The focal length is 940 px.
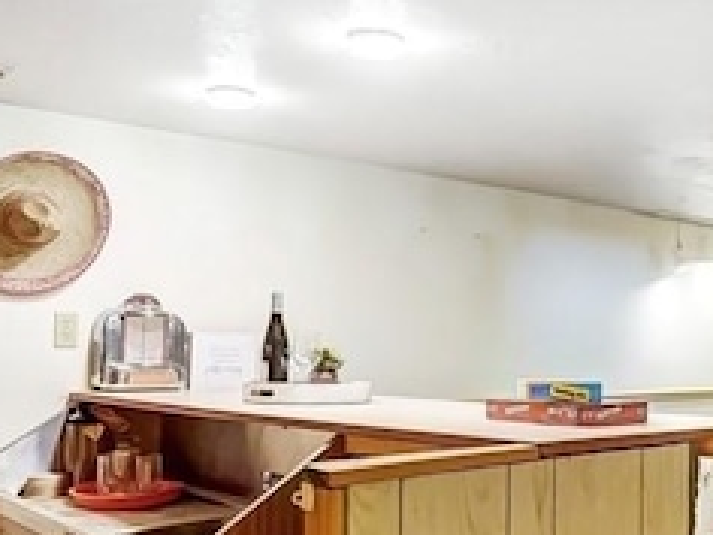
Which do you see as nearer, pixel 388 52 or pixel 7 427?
pixel 388 52

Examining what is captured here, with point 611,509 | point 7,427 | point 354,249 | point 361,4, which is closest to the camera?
point 611,509

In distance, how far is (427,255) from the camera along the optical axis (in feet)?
13.1

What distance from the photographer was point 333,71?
2.66 meters

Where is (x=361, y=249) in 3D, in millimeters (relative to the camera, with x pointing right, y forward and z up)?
(37, 3788, 57)

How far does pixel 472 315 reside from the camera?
13.5ft

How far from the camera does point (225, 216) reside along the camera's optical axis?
3473 mm

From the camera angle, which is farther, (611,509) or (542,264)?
(542,264)

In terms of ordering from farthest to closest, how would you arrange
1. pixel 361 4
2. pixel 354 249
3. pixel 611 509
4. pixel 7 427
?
pixel 354 249, pixel 7 427, pixel 361 4, pixel 611 509

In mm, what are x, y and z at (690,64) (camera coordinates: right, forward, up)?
(886, 2466, 527)

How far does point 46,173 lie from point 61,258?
253 millimetres

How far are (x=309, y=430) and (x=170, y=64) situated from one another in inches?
43.5

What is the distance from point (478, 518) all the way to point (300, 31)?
1.45 meters

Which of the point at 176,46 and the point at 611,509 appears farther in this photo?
the point at 176,46

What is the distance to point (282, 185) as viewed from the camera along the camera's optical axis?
11.9 feet

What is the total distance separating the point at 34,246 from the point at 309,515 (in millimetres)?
2122

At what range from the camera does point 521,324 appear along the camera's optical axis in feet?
14.0

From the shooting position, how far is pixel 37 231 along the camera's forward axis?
9.77 ft

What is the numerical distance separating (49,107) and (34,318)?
2.11 ft

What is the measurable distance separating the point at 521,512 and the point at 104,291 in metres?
2.18

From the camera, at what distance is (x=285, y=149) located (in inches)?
142

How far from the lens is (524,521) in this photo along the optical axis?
4.27 feet

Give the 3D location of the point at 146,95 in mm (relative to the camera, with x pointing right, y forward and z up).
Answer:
(-582, 2957, 476)
